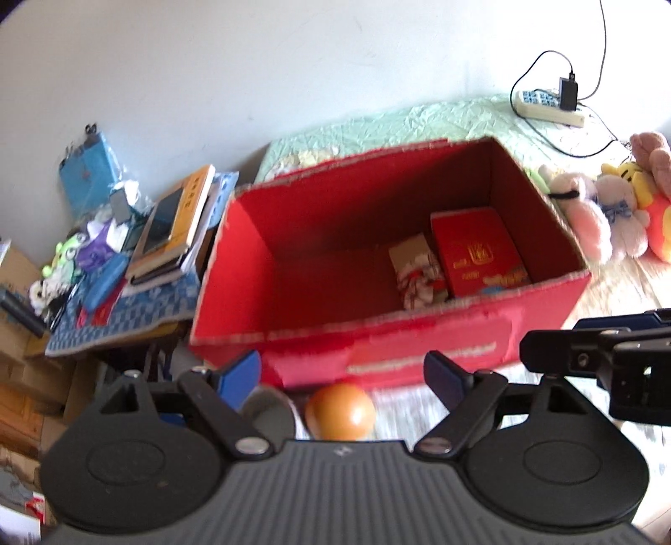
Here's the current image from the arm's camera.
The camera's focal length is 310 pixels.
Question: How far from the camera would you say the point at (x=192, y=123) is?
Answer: 61.1 centimeters.

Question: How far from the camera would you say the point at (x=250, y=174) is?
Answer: 74.0 centimeters.

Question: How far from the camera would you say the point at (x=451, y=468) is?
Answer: 5.1 centimeters.

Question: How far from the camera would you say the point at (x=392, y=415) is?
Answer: 25.8 centimeters.

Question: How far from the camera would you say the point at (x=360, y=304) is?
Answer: 33.8 centimeters.

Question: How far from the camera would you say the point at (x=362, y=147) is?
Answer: 54.8 centimeters.

